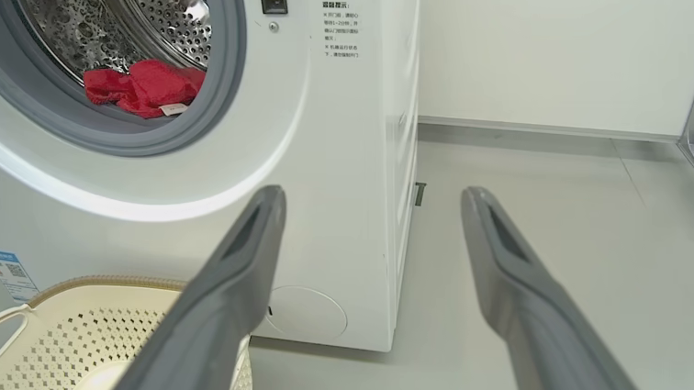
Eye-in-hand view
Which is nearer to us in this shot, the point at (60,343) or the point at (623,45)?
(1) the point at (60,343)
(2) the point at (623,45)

(1)

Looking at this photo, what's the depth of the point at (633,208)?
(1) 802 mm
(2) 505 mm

(1)

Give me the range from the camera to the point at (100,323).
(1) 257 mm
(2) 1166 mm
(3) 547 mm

(3)

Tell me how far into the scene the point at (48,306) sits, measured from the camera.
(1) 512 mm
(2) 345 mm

(1)

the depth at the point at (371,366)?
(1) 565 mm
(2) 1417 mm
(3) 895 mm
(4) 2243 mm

(1)

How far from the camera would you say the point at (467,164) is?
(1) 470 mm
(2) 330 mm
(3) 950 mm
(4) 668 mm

(3)

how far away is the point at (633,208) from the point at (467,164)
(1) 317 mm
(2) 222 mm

(1)

